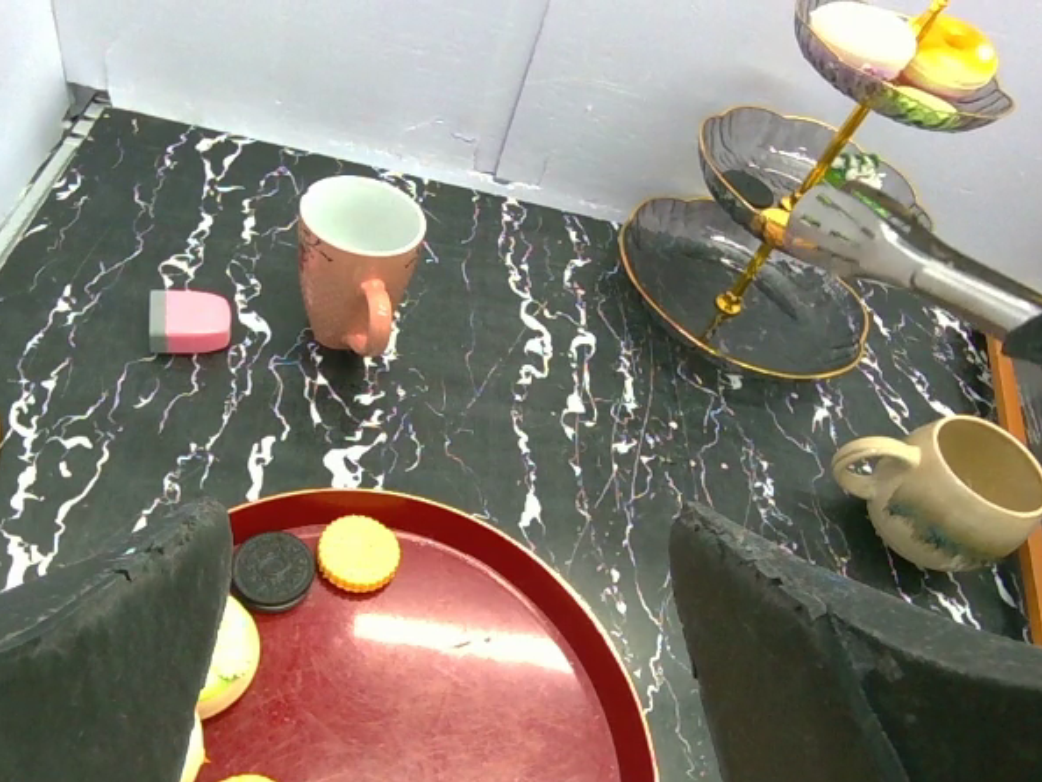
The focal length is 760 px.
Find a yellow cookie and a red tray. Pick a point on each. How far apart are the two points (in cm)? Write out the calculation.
Yellow cookie: pixel (356, 544), depth ≈ 43.9 cm
Red tray: pixel (439, 718), depth ≈ 40.0 cm
Gap in the image plane ≈ 9.9 cm
Depth gap = 43.9 - 40.0 = 3.9 cm
Total distance = √(gap in the image plane² + depth gap²) = √(9.9² + 3.9²) = 10.6 cm
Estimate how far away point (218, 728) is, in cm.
37.0
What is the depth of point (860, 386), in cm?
67.6
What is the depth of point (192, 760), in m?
0.33
